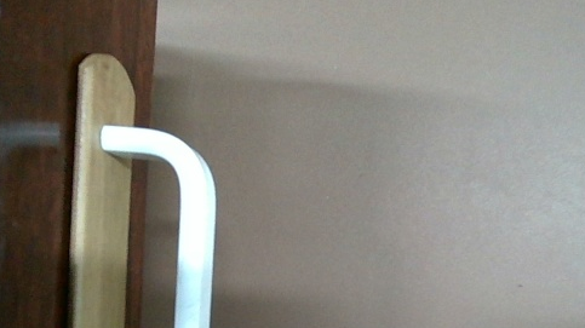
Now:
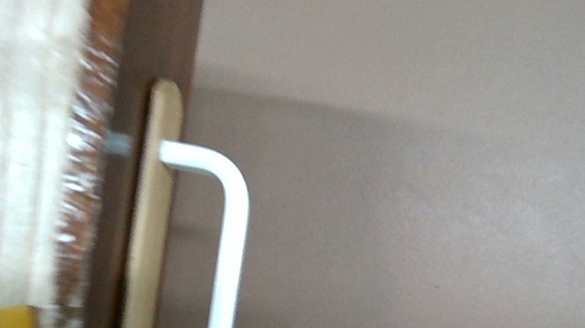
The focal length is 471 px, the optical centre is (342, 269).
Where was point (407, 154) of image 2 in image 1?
[479, 139]
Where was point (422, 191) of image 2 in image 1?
[498, 180]
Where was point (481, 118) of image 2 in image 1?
[562, 92]
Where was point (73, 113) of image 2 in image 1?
moved
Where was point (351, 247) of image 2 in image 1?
[422, 246]
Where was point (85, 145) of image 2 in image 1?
moved
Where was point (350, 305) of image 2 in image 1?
[423, 310]
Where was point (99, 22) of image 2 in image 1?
moved
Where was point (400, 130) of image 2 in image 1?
[470, 113]
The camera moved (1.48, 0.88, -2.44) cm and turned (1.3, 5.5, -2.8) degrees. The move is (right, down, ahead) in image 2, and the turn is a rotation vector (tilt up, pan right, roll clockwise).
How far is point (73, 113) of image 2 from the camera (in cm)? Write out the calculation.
In image 1: it moved, so can't triangulate
Depth by eye ~ 11.8 cm
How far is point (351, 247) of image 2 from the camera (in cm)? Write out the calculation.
In image 1: (422, 246)
Lens distortion: small
Corrected for the turn = (422, 246) rotated by (-1.3, -5.5, 2.8) degrees = (377, 260)
Parallax in x = 377 - 351 = 26 px
Pixels from centre = 377 - 342 = 35 px
Depth = (focal length * move right - pixels from centre * move ahead) / parallax = (471 * 1.48 - 35 * (-2.44)) / 26 = (697.08 - (-85.4)) / 26 = 782.48 / 26 = 30.1 cm
